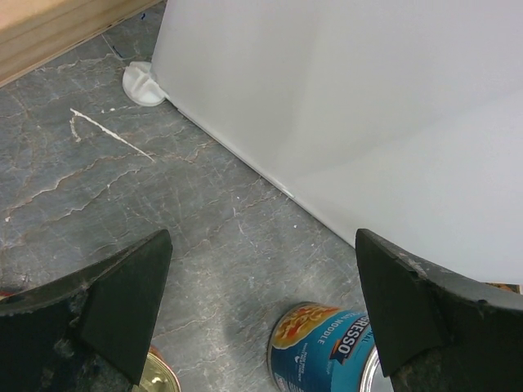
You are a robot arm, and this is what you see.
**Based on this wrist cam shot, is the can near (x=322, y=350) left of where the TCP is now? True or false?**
false

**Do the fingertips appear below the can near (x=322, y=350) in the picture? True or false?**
false

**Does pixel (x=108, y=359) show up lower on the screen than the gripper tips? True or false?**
true

